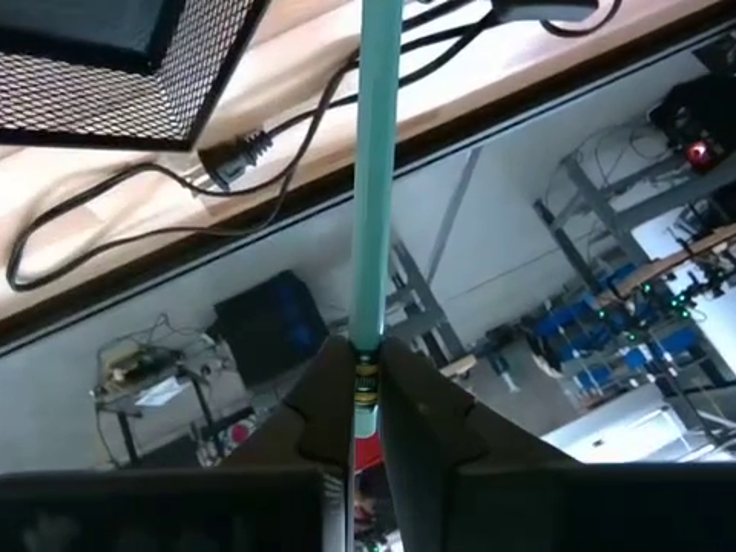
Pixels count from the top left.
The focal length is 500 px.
Is the organizer near <25, 69> further away from the camera than the teal pen near <376, 170>?
Options: Yes | No
Yes
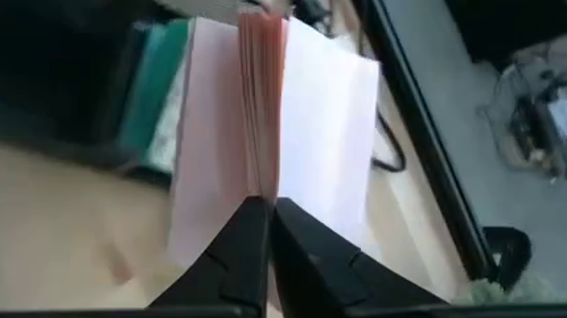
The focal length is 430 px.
Is the point at <565, 280> further away from the camera than the point at <12, 9>?
Options: Yes | No
Yes
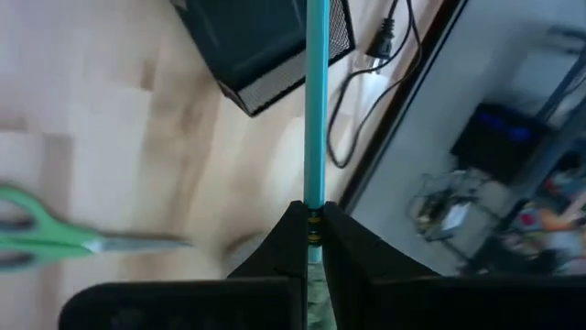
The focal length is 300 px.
Is the teal pen near <316, 100> further away from the camera than the point at <191, 69>?
Options: Yes | No
No
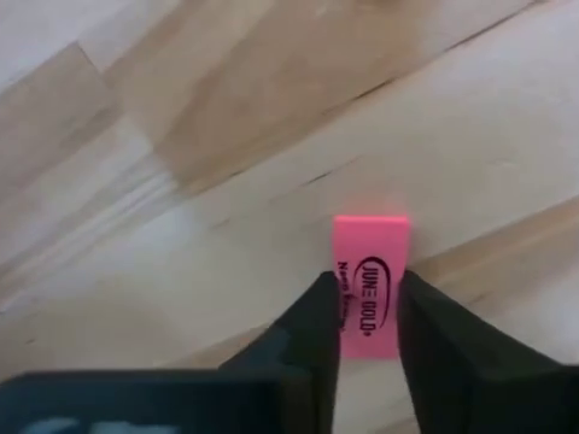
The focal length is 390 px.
Is the point at <259, 345> further away from the camera than the pink eraser near <369, 281>?
Options: Yes | No
No
